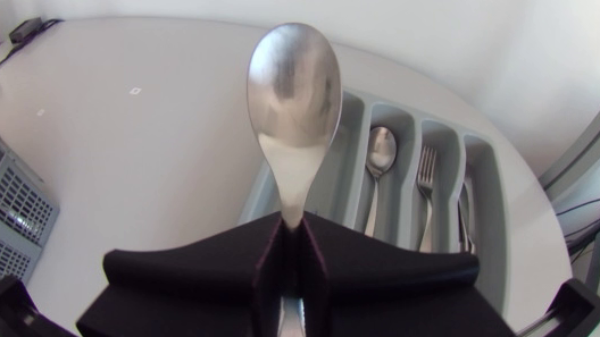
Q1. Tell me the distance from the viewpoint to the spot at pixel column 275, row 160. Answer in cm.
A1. Looks like 10.0 centimetres.

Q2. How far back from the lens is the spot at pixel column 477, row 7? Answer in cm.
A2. Close to 33.1 centimetres.

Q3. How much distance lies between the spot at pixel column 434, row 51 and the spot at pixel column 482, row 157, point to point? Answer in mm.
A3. approx 271 millimetres

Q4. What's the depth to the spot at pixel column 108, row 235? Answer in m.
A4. Somewhere near 0.220 metres.

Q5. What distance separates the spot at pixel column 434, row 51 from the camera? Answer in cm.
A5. 44.3 centimetres, roughly.

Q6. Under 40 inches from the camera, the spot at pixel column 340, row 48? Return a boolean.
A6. true

